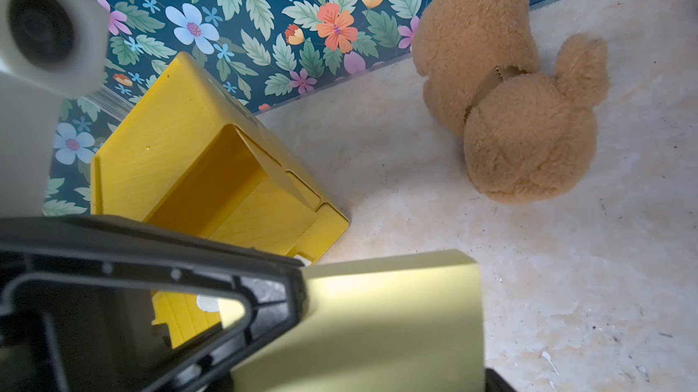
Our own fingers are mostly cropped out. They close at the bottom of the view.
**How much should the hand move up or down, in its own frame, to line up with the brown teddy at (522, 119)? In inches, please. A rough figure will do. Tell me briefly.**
Go 2in up.

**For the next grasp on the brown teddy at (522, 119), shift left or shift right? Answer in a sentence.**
To bring the tool in line with the brown teddy at (522, 119), nudge it right.

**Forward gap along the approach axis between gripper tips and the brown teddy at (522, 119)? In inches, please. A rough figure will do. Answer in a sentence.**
For the fingertips to be even with the brown teddy at (522, 119), the arm must advance 8in.

